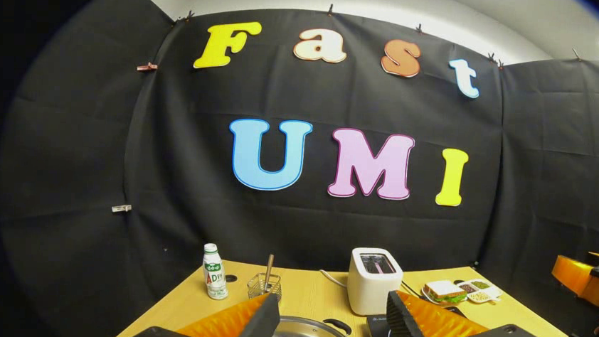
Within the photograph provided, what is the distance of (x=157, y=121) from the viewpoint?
904 millimetres

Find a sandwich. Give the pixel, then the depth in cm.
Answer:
(444, 292), 48.6 cm

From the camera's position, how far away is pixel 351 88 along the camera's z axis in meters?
0.915

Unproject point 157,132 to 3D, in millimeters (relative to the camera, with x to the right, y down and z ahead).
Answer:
(-668, -205, 908)

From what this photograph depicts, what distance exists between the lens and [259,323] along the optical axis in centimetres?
10.0

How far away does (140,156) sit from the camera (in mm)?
870

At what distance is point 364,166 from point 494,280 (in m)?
1.012

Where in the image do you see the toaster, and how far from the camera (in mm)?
(373,279), 485 mm

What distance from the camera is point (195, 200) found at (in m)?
0.894

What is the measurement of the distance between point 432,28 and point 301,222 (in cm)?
139.4

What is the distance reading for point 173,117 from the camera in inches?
35.15

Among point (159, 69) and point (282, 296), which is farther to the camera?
point (159, 69)

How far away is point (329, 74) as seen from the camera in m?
0.916

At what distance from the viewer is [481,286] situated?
1.638 ft

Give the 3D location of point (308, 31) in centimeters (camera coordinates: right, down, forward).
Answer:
(1.3, -74.8, 90.9)

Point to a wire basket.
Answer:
(260,287)

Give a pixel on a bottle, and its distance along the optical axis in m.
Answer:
(213, 272), 0.567 m

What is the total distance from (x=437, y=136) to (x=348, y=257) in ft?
2.443

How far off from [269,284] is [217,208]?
443mm

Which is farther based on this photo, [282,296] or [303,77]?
[303,77]
